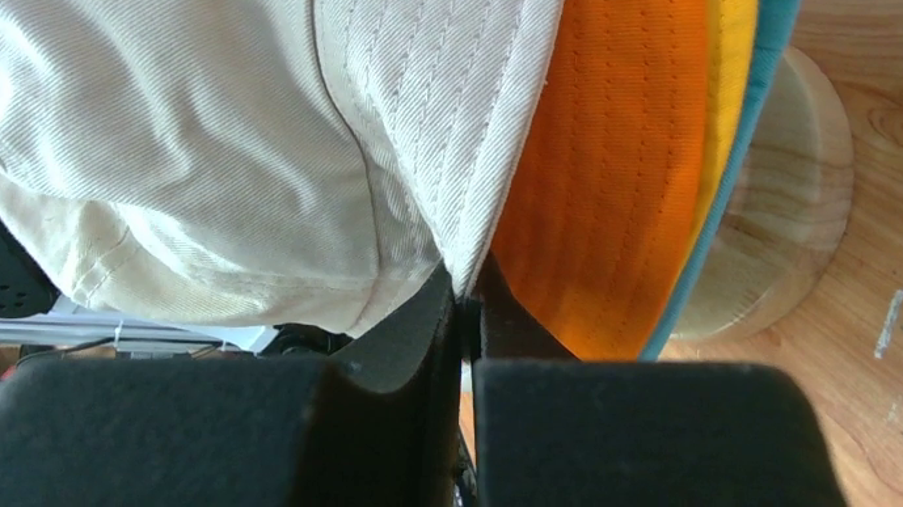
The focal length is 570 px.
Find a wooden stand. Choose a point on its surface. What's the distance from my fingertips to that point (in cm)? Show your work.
Where the fingertips would meet: pixel (472, 263), depth ≈ 14.9 cm
Wooden stand: pixel (784, 219), depth ≈ 22.2 cm
Forward = object depth - fingertip depth = 22.2 - 14.9 = 7.3 cm
Right of the fingertips ≈ 12.0 cm
Down from the fingertips ≈ -0.8 cm
Straight-line distance = √(forward² + right² + down²) = √(7.3² + 12.0² + (-0.8)²) = 14.1 cm
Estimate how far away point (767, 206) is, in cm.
22.7
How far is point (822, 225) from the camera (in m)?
0.216
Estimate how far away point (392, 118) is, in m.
0.121
